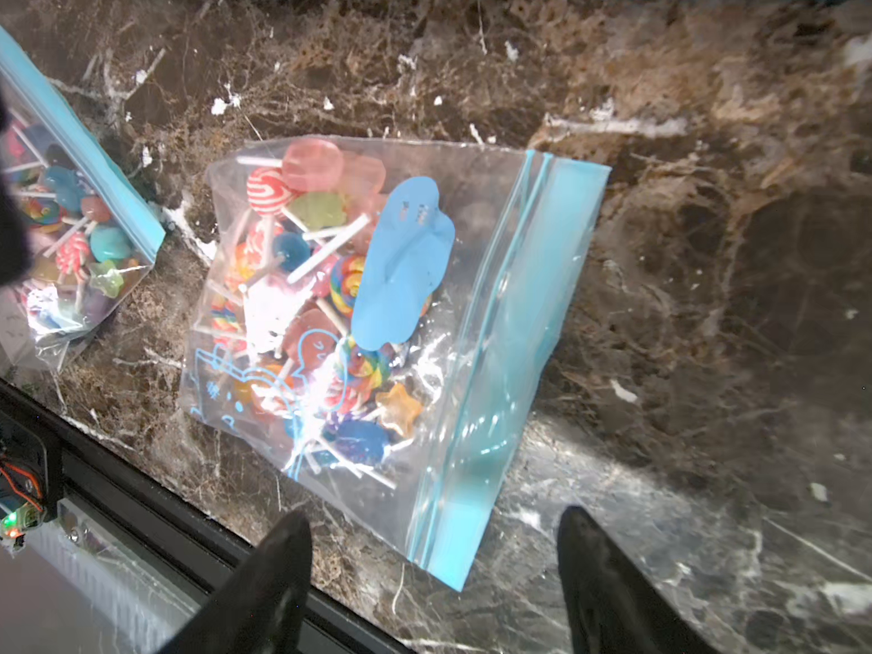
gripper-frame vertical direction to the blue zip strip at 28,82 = up
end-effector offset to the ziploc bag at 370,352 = left 23 mm, up 17 mm, forward 50 mm
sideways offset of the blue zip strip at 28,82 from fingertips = left 235 mm
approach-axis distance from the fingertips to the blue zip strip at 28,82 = 185 mm
